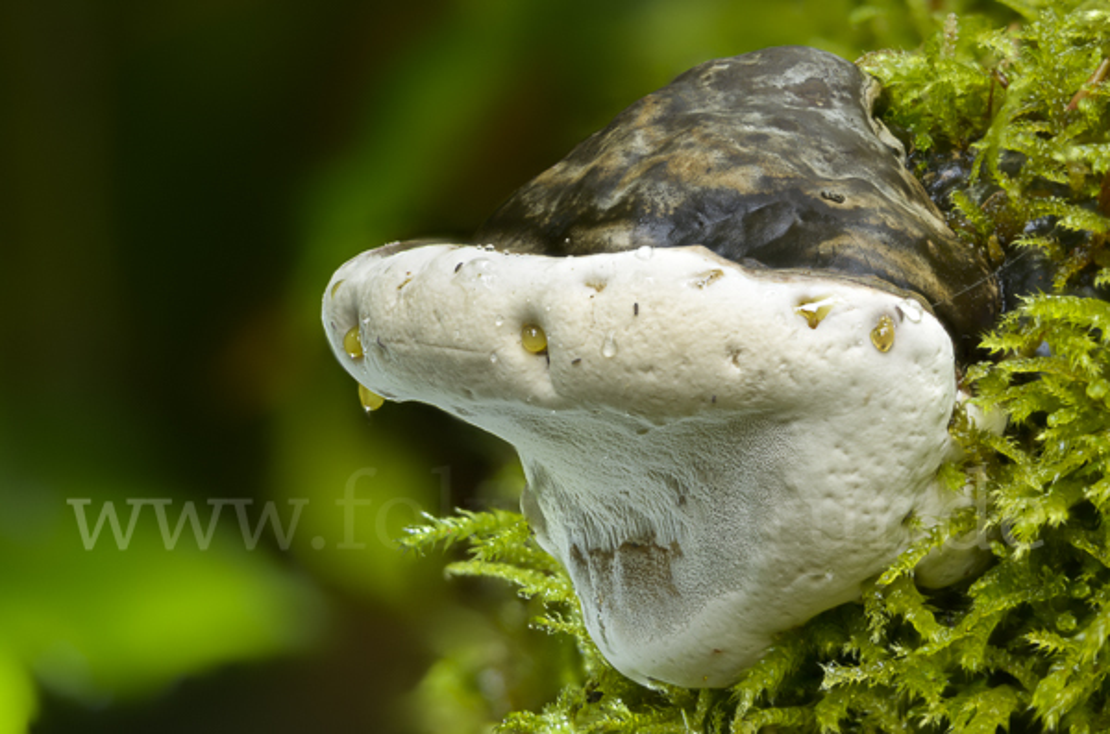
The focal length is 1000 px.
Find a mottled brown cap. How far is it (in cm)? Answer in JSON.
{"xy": [757, 183], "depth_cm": 11.5}
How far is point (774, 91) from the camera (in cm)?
13.1
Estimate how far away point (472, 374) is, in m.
0.112
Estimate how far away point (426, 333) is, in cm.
11.3
